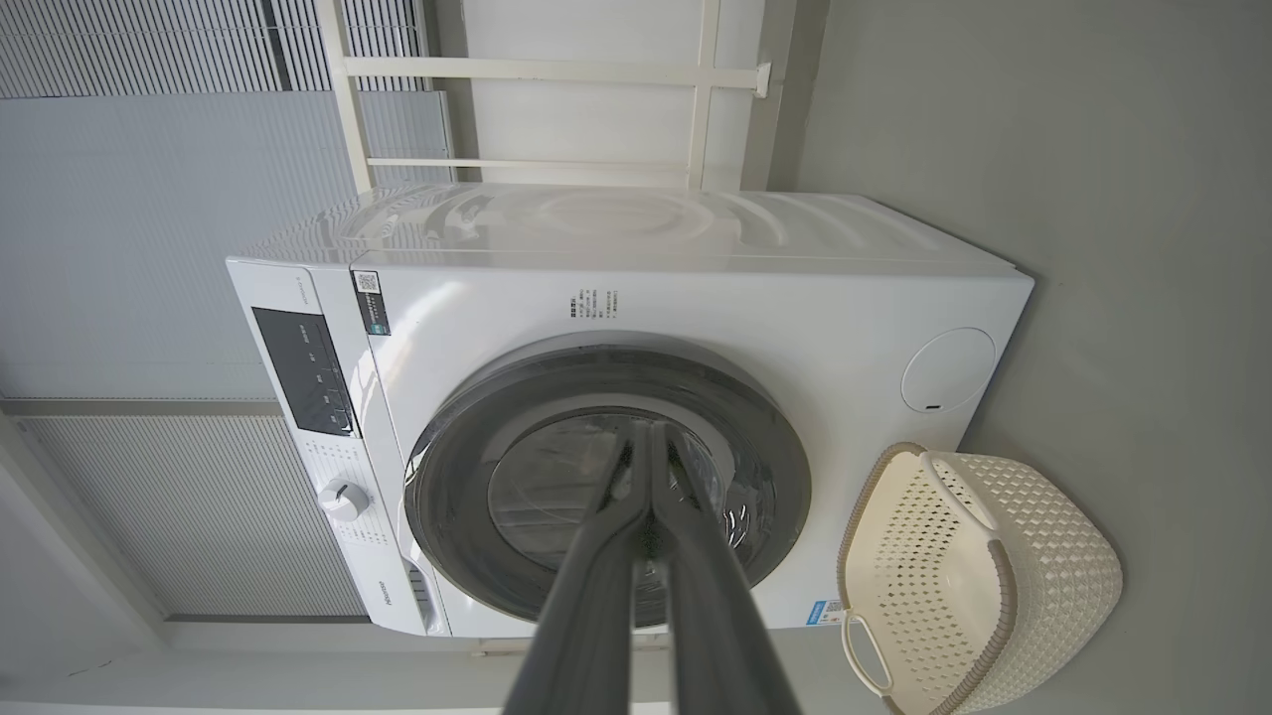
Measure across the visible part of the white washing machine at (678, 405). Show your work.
Real span ≈ 73.8 cm
Edge pixels: (286, 415), (978, 398)
Apparent span = √((978 − 286)² + (415 − 398)²) = 692 px
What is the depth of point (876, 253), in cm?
49.0
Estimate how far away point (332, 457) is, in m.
0.531
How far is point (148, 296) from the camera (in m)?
1.174
